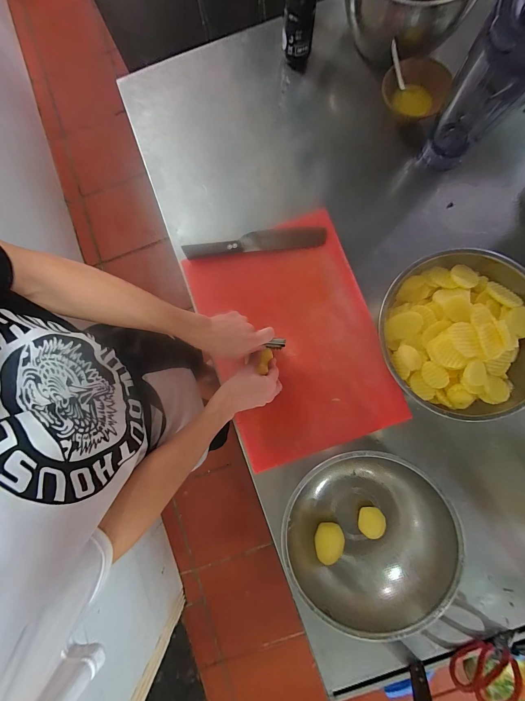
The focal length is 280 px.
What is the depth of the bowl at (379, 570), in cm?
53.7
